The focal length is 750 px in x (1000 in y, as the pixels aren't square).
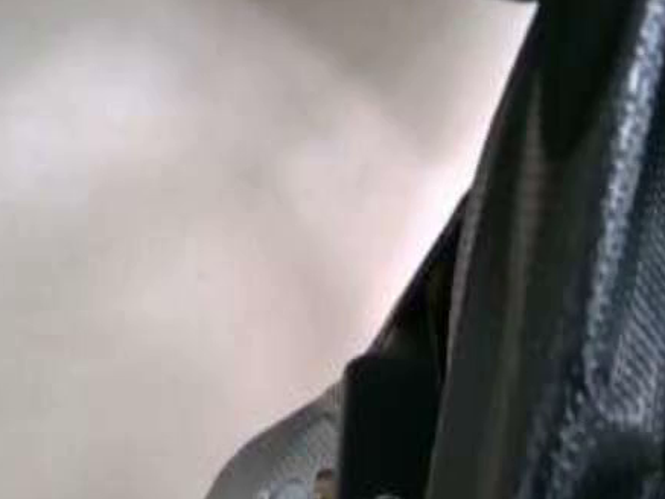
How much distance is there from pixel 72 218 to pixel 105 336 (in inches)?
2.09

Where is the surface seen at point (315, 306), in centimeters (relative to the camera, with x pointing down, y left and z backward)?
(2.3, 0.8, -40.1)

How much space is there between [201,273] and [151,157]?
0.06 m

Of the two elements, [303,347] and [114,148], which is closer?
[114,148]

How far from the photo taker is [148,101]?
1.038 feet

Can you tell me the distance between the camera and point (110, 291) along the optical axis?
0.35 m

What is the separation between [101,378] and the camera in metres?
0.37

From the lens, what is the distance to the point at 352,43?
340 millimetres

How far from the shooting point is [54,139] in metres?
0.31

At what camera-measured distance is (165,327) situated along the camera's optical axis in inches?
14.60

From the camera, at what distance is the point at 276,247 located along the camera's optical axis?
1.230ft

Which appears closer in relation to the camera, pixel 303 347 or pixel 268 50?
pixel 268 50

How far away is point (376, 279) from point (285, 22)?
129 mm

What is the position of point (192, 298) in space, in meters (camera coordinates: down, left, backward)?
(0.018, 0.068, -0.369)

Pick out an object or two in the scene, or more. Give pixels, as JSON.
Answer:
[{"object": "film", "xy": [548, 384]}]

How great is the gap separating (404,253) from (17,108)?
0.20 meters

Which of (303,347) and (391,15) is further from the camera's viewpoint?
(303,347)

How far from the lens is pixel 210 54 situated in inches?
12.51
